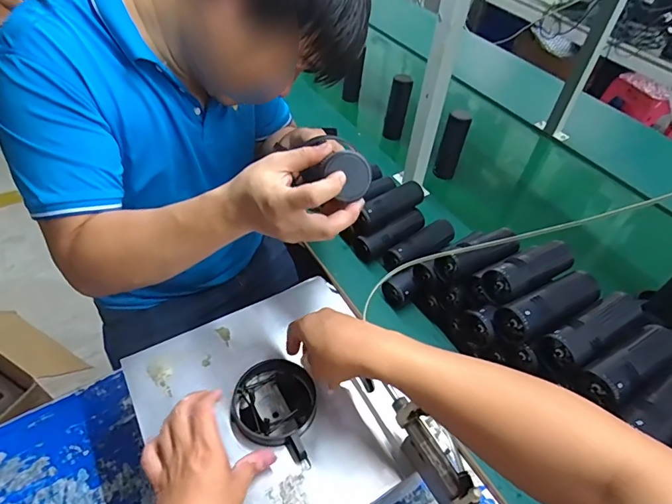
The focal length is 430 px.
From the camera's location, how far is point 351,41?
21.46 inches

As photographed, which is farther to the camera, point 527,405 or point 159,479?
point 159,479

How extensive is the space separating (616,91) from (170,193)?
230.2cm

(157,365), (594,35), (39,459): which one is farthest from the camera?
(594,35)

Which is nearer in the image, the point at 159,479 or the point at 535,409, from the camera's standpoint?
the point at 535,409

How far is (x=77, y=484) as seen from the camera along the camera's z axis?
0.596 m

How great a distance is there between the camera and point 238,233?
1.636 ft

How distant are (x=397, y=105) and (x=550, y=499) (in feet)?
3.226

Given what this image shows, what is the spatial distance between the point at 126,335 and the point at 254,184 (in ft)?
1.823

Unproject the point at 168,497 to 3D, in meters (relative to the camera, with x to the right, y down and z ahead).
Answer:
(-0.157, 0.230, 0.400)

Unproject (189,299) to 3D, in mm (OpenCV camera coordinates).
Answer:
(-279, 91, 815)

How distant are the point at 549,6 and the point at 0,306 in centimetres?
268.1

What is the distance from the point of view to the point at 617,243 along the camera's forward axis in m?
1.472

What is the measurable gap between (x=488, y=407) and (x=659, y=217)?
1.154 meters

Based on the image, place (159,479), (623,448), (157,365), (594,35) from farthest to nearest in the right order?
(594,35), (157,365), (159,479), (623,448)

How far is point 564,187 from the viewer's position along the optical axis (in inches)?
54.01

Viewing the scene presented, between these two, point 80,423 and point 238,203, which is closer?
point 238,203

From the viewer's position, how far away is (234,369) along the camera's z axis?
56.0 cm

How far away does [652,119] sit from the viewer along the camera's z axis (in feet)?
6.993

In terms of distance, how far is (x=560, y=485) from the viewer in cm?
34.3

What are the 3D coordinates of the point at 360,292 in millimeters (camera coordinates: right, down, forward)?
(51, 82, 869)

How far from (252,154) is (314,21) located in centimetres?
33.1

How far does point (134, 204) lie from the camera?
0.629 meters
